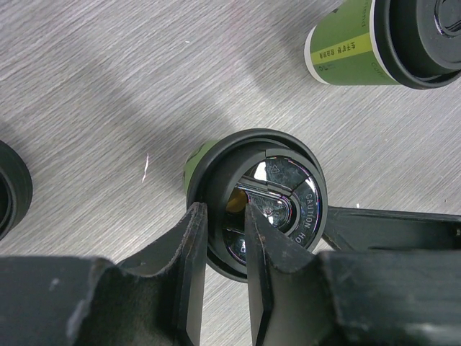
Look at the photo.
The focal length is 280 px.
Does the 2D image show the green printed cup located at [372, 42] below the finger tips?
No

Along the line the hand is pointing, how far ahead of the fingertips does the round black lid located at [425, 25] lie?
0.086 meters

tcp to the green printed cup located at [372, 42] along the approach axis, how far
0.101 meters

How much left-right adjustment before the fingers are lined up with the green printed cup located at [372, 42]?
Right: 0.096 meters

